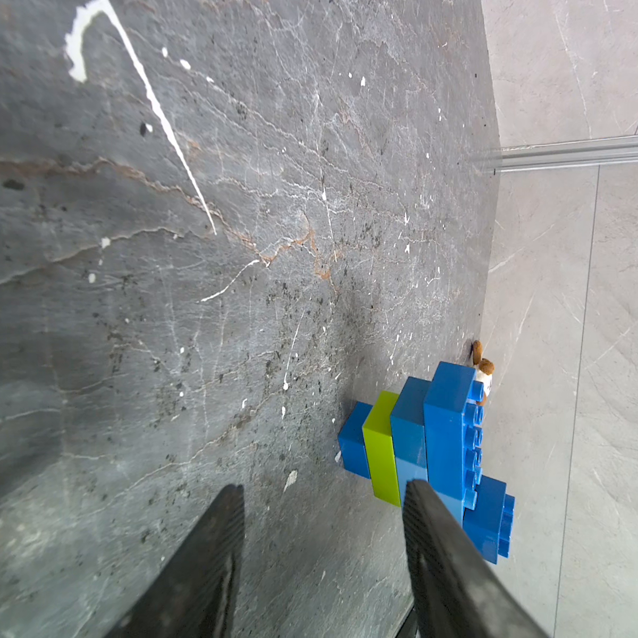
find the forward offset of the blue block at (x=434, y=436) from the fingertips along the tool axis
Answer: Only counting the approach direction, the blue block at (x=434, y=436) is forward of the fingertip plane by 7.4 centimetres.
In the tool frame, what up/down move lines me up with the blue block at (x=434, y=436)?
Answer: The up/down offset of the blue block at (x=434, y=436) from the tool axis, in the gripper's frame, is 5.2 centimetres down.
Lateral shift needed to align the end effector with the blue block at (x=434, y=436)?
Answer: Seen from the wrist camera, the blue block at (x=434, y=436) is offset from the fingertips by 5.7 centimetres to the right.
